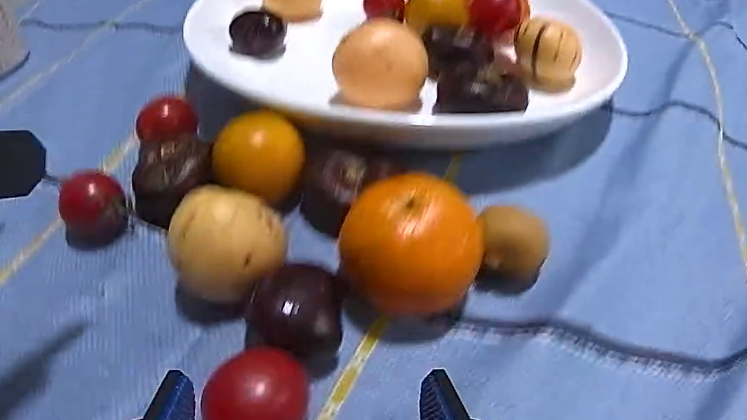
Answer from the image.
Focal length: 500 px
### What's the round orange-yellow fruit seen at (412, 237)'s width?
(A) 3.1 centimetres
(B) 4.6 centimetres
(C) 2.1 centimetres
B

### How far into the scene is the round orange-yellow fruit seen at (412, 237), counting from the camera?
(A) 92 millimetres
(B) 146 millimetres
B

